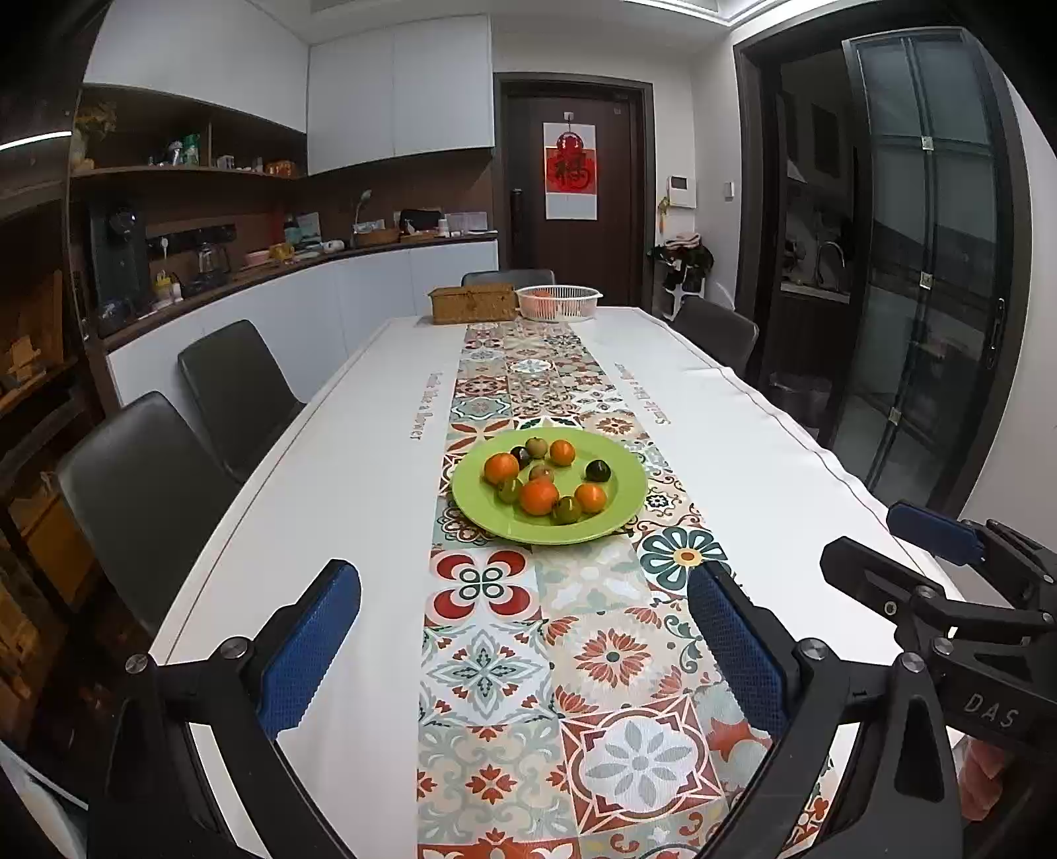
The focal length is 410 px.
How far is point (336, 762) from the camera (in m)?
0.197
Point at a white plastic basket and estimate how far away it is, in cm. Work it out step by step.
Location: (537, 302)
Endpoints: (518, 303), (596, 303)
Span in the image = 596 - 518 = 78 px
True span ~ 23.5 cm
Distance = focal length * true span / span in the image = 410 * 23.5 / 78 = 123.5 cm
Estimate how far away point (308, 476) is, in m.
0.502
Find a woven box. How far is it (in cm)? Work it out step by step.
Location: (489, 302)
Endpoints: (432, 306), (516, 301)
Span in the image = sqrt((516 - 432)**2 + (306 - 301)**2) = 84 px
True span ~ 25.3 cm
Distance = focal length * true span / span in the image = 410 * 25.3 / 84 = 123.5 cm
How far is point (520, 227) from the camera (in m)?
2.283
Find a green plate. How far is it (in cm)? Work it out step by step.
Location: (479, 502)
Endpoints: (451, 485), (646, 485)
Span in the image = 646 - 451 = 195 px
True span ~ 21.6 cm
Distance = focal length * true span / span in the image = 410 * 21.6 / 195 = 45.4 cm
